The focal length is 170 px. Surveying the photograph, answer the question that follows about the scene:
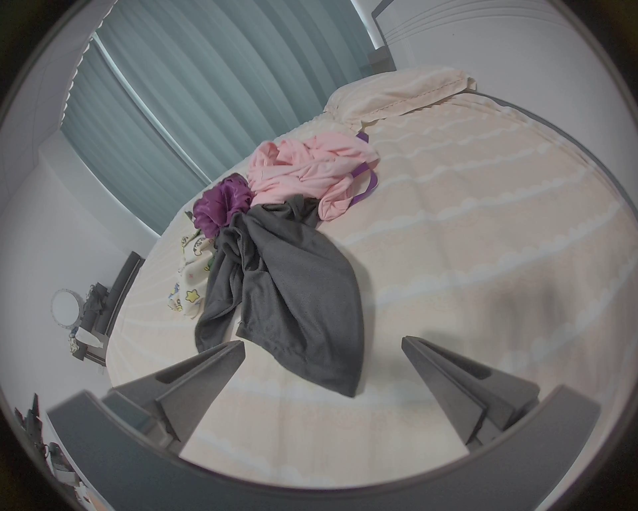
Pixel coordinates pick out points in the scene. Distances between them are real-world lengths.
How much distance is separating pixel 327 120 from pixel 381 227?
605mm

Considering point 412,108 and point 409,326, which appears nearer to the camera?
point 409,326

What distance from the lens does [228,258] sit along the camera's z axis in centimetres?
23.4

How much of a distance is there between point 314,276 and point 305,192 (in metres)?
0.127

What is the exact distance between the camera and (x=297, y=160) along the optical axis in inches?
10.45

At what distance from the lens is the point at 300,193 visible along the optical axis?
8.92 inches

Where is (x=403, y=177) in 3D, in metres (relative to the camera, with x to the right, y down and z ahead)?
(0.122, -0.112, 0.218)

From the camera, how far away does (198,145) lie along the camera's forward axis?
1187 mm

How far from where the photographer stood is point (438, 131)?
0.247 meters

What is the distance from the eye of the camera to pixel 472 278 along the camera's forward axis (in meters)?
0.112

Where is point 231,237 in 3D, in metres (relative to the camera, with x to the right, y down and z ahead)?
(-0.119, -0.025, 0.220)

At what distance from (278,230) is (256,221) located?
4.3 cm

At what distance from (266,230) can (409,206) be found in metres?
0.177

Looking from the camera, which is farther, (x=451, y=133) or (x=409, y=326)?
(x=451, y=133)

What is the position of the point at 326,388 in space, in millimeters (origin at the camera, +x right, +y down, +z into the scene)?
(6, 105, 117)

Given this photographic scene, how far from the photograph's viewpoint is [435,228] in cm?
15.4

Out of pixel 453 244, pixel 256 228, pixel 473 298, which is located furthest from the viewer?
pixel 256 228

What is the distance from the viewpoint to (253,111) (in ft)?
3.364

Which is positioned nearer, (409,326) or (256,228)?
(409,326)

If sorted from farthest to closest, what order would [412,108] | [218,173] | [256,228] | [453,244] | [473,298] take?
[218,173] → [412,108] → [256,228] → [453,244] → [473,298]

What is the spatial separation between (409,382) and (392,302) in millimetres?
64

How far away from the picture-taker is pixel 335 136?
10.36 inches

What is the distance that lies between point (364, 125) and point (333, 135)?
18.7 centimetres
